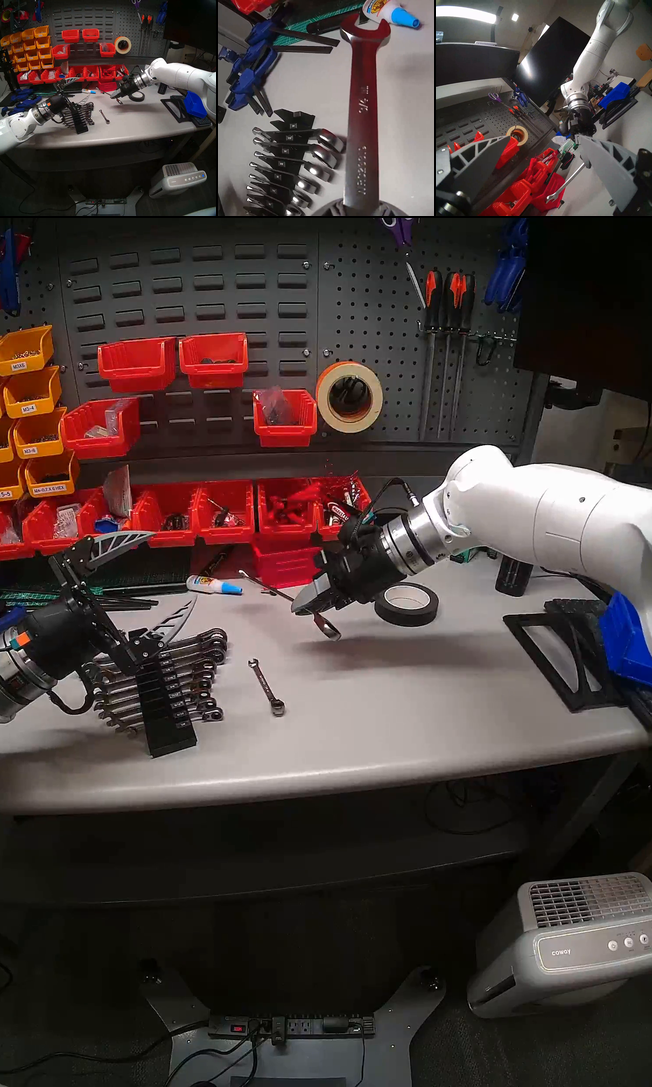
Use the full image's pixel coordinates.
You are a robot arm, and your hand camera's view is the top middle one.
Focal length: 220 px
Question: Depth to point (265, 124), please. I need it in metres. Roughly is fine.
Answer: 0.46 metres.

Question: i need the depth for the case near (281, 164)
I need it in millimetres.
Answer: 289 millimetres.

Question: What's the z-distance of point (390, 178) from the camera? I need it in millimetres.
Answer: 179 millimetres.

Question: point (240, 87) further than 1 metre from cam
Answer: No.

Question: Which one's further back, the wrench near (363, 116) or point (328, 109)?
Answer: Point (328, 109).

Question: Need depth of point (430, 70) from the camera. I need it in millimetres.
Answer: 198 millimetres.

